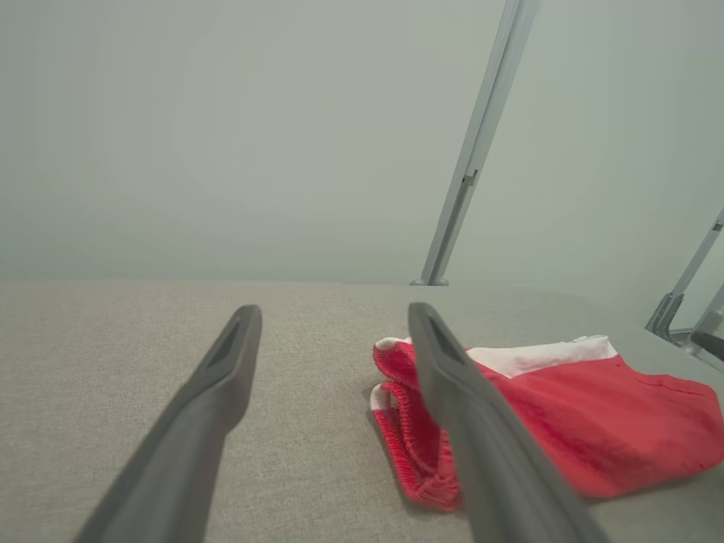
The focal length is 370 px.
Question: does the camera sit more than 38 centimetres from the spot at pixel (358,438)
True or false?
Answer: false

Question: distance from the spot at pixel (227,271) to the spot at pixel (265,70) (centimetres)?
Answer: 34.9 centimetres

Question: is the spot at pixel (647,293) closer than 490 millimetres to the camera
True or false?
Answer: false

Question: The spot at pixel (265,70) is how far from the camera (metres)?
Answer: Maybe 0.577 metres.

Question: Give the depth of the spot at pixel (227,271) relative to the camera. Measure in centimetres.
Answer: Approximately 68.9 centimetres.

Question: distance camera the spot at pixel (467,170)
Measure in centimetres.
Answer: Approximately 80.0 centimetres.

